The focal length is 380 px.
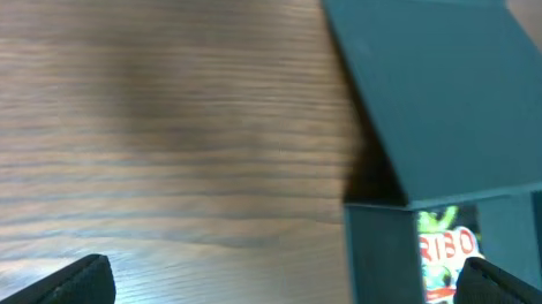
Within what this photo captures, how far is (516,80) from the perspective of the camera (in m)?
0.289

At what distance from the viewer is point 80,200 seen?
230mm

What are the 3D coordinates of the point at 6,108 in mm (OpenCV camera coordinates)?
(-155, -25, 221)

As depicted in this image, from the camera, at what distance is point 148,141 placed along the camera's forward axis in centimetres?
24.4

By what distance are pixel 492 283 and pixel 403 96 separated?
0.187 m

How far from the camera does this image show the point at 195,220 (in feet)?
0.818

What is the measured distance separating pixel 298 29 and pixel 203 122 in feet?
0.337

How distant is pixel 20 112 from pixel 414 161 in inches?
9.28

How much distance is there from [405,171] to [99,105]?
19.1 cm

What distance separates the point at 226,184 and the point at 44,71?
5.19 inches

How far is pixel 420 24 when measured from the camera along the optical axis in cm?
29.8

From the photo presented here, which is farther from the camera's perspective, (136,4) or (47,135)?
(136,4)

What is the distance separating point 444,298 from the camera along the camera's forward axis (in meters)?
0.283

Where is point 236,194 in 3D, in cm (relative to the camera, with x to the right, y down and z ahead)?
(-2.3, 2.9, 25.9)

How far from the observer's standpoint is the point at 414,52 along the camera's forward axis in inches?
10.89

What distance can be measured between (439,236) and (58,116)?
0.283m

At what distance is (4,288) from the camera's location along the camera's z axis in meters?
0.215

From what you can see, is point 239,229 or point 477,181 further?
point 239,229

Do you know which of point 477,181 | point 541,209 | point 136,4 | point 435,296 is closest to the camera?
point 477,181

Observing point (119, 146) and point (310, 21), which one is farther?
point (310, 21)

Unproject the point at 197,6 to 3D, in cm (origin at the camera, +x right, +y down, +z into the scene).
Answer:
(-5.1, -10.2, 26.1)

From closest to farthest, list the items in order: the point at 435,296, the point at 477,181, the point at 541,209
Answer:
the point at 477,181 → the point at 435,296 → the point at 541,209

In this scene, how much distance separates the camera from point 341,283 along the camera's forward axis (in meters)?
0.278
